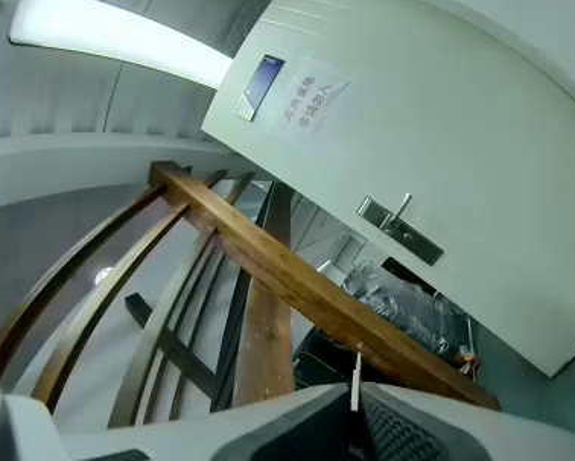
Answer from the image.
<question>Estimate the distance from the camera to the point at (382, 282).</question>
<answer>~60.6 in</answer>
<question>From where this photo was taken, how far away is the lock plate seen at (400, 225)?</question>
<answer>~29.4 in</answer>
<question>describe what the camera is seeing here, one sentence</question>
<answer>A tilted indoor view of a pale door with a metal handle and a paper sign, next to a brown wooden frame with curved slats, with something wrapped in clear plastic behind it and dark gripper parts at the bottom edge.</answer>
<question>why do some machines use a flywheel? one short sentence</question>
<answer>It stores rotational energy to keep the speed steady.</answer>
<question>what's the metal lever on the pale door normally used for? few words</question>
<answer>Opening and closing the door</answer>
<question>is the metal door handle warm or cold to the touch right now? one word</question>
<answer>Unknown</answer>
